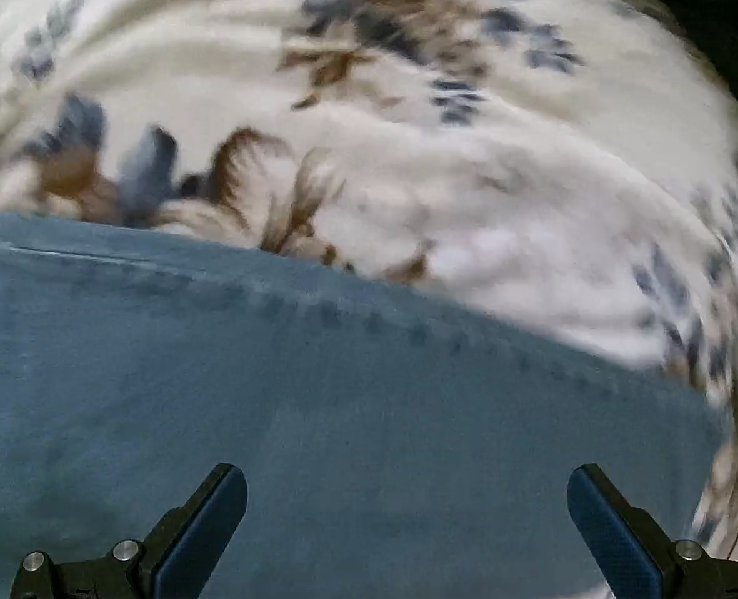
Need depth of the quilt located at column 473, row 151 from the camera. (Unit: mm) Estimated at 130 millimetres.
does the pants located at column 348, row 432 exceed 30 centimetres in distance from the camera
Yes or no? No
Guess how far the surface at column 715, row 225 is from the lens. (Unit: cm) That's 15 centimetres.
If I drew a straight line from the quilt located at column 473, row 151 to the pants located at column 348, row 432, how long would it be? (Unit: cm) Just about 11 centimetres.
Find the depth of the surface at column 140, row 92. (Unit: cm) It's 11 centimetres away.
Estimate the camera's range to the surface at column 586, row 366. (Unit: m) Estimated at 0.13 metres.
